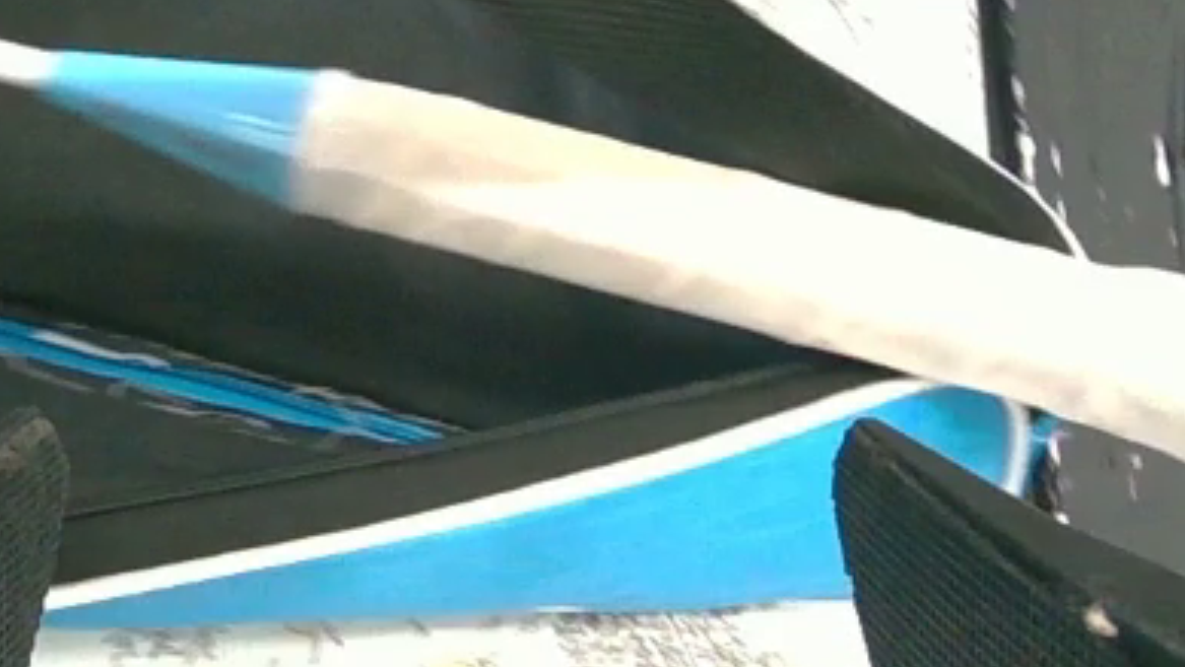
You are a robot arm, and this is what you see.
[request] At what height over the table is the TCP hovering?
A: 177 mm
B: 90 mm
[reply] A
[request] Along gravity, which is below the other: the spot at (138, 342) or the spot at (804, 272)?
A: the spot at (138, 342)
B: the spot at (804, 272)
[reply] A
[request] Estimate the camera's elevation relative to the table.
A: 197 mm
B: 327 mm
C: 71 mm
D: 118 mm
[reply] B
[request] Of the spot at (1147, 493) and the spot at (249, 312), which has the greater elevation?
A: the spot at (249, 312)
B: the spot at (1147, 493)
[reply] A
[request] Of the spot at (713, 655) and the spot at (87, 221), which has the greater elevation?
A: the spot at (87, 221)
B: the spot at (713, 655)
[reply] A
